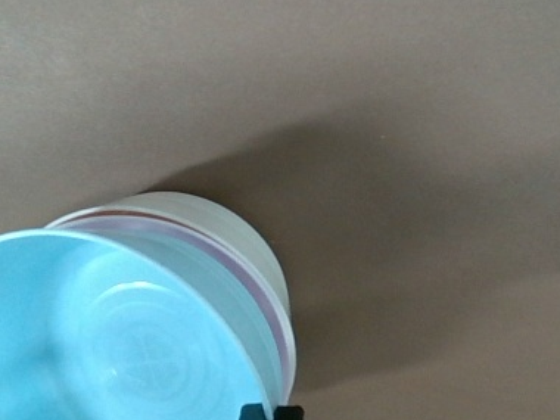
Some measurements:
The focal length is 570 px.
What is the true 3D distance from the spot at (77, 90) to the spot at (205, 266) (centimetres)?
10.6 cm

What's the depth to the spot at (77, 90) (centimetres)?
23.1 cm

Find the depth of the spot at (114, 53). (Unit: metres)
0.223 m

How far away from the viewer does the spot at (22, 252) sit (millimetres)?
185 mm

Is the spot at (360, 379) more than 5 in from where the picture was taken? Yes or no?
yes

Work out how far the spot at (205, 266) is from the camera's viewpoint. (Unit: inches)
6.7 in

